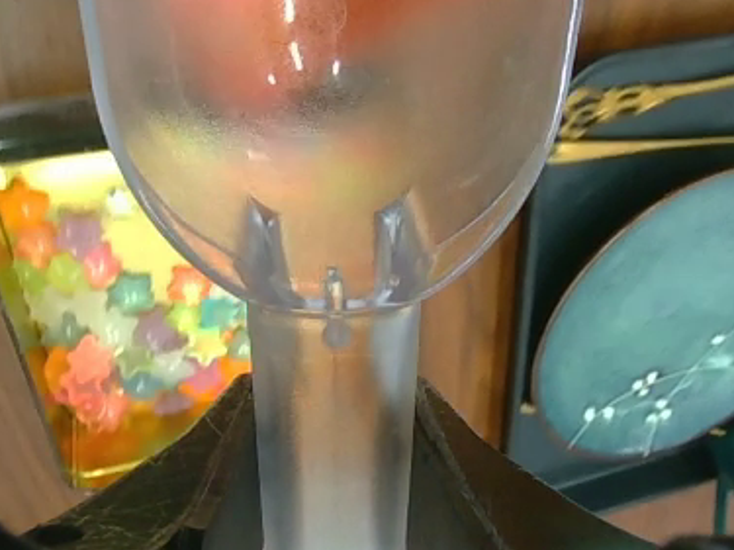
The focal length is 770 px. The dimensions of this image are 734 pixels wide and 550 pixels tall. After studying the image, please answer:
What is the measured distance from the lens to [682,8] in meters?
0.372

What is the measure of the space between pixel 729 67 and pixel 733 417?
25.0cm

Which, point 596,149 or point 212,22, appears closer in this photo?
point 212,22

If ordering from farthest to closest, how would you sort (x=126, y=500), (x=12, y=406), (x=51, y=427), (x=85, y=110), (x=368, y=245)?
(x=12, y=406) → (x=51, y=427) → (x=85, y=110) → (x=368, y=245) → (x=126, y=500)

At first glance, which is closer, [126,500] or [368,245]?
[126,500]

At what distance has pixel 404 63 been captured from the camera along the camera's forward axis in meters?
0.096

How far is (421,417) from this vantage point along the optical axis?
118 mm

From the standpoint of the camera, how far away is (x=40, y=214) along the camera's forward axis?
319 millimetres

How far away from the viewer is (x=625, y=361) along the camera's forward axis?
485 mm

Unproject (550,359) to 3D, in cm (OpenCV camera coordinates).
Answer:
(10.5, 4.8, 44.2)

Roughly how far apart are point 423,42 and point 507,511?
2.20 inches

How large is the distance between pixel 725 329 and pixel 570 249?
14.8 centimetres

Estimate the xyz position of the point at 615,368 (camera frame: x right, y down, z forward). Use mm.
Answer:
(155, 59, 485)

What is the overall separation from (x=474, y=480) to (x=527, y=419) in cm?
42.0

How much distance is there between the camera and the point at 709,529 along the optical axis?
66.2cm

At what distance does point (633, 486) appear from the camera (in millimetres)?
557

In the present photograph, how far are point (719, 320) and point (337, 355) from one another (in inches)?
17.36

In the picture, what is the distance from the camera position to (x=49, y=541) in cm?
7.0

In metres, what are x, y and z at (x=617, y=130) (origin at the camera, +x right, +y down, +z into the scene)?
(0.126, -0.073, 0.394)

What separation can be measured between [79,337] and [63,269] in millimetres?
35

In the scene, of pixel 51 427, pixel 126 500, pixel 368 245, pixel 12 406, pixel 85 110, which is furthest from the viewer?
pixel 12 406

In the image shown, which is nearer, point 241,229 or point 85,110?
point 241,229

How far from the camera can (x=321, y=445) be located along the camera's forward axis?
0.120 meters
